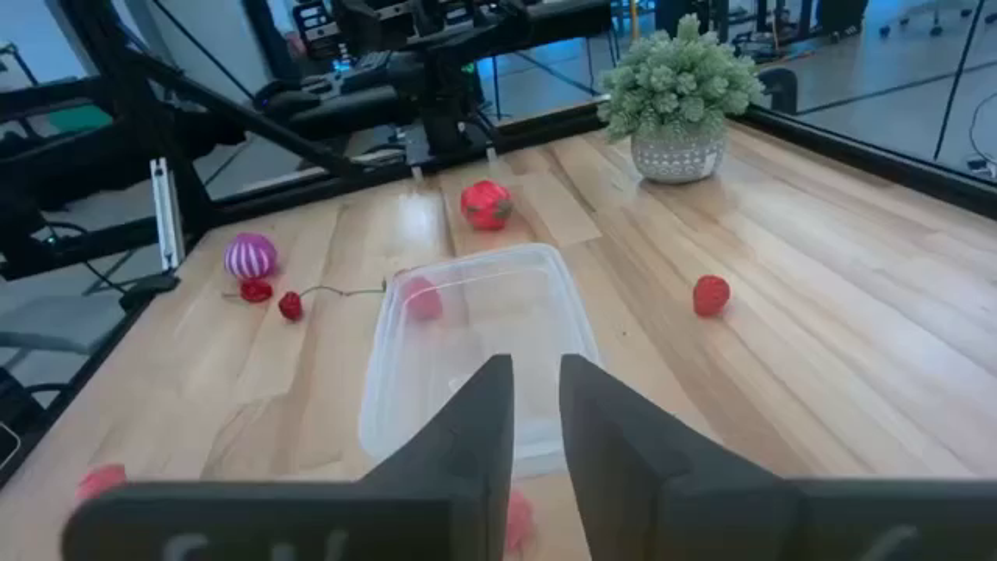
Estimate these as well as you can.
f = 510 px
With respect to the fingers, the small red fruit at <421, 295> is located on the left.
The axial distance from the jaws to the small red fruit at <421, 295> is twenty-five centimetres.
